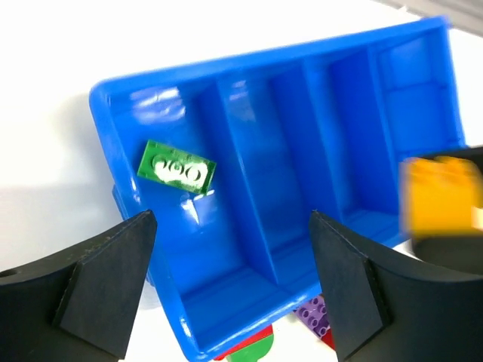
- the green brick @ 167,165 → the yellow lego @ 441,188 length (cm): 19.7
- real length of the green brick @ 167,165 (cm): 6.2
- the yellow lego @ 441,188 or the green brick @ 167,165 farther away: green brick
- width of the green brick @ 167,165 (cm): 3.2
